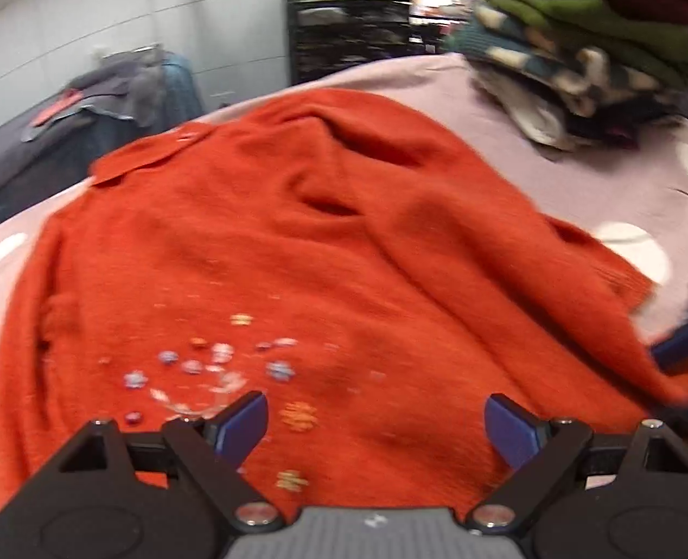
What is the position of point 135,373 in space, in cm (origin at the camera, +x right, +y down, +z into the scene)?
(-13.2, 5.6, 22.6)

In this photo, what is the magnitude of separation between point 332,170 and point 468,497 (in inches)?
10.98

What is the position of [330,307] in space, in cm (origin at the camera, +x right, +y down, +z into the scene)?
(-0.8, 1.8, 25.7)

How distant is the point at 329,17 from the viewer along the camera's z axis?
1009 millimetres

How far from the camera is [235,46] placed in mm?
1379

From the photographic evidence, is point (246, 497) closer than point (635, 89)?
Yes

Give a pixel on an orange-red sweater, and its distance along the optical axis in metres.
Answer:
(315, 254), 0.290 metres

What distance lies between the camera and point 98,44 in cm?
117.2

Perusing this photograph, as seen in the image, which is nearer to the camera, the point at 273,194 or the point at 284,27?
the point at 273,194

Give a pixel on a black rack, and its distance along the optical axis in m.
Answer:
(348, 32), 1.059 m

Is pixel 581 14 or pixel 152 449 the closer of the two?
pixel 152 449

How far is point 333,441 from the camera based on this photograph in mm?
184

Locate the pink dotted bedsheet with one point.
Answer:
(587, 167)

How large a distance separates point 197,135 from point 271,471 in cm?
46.6

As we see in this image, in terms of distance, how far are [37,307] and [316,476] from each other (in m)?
0.262

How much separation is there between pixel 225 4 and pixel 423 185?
1473 millimetres

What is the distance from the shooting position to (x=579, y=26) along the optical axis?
267mm

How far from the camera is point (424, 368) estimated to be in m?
0.210

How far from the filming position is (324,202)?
0.337 meters

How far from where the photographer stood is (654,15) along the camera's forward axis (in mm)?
247
